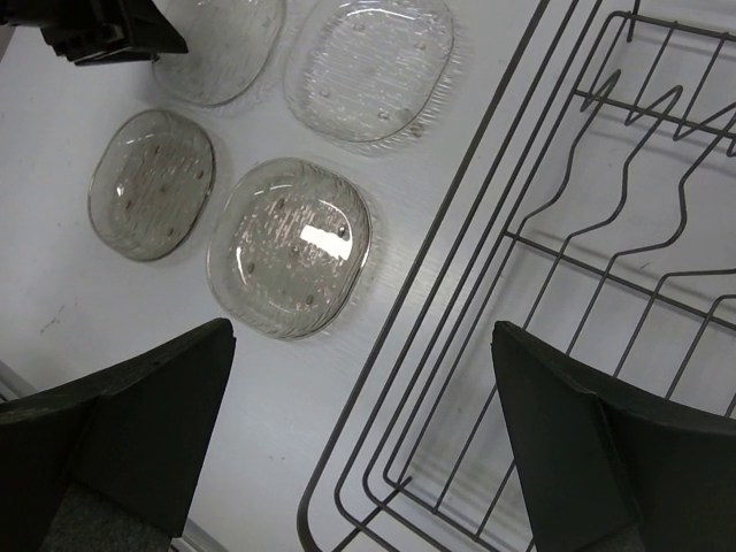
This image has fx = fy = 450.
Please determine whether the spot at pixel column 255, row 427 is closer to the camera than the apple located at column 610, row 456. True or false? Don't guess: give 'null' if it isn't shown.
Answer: null
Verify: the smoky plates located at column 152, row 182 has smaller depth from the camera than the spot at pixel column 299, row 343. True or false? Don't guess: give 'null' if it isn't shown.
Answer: False
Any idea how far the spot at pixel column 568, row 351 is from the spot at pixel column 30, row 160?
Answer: 596mm
